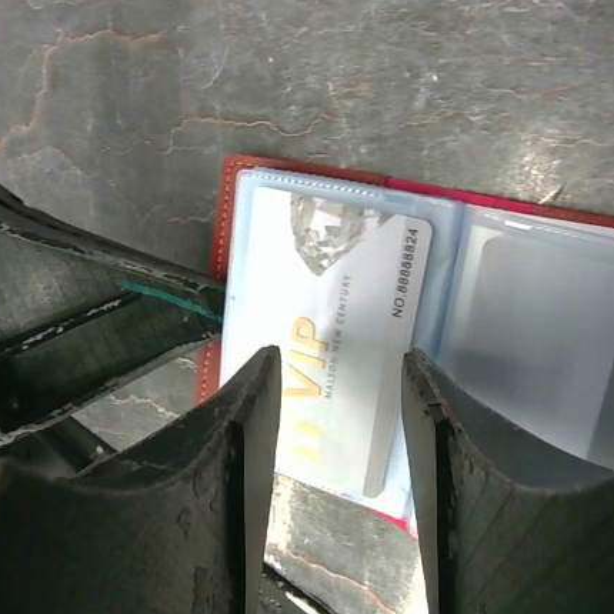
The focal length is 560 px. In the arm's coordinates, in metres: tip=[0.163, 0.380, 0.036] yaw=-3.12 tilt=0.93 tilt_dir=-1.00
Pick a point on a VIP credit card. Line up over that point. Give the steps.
VIP credit card: at (331, 269)
Spot straight below the gripper: (361, 354)
Gap right in the picture: about -0.008 m
Gap up in the picture: about 0.023 m
Picture right, in the arm's axes = (cos(yaw), sin(yaw)) = (cos(-3.12), sin(-3.12)) = (-1.000, -0.022)
Picture up, in the arm's axes = (-sin(yaw), cos(yaw)) = (0.022, -1.000)
Move = gap right * picture right + gap up * picture up = -0.008 * (-1.000, -0.022) + 0.023 * (0.022, -1.000) = (0.009, -0.023) m
Goal = tip + move = (0.163, 0.380) + (0.009, -0.023) = (0.172, 0.357) m
Length of the move = sqrt(0.009^2 + (-0.023)^2) = 0.025 m
Lined up already (within 0.02 m)? 0.025 >= 0.02, so no
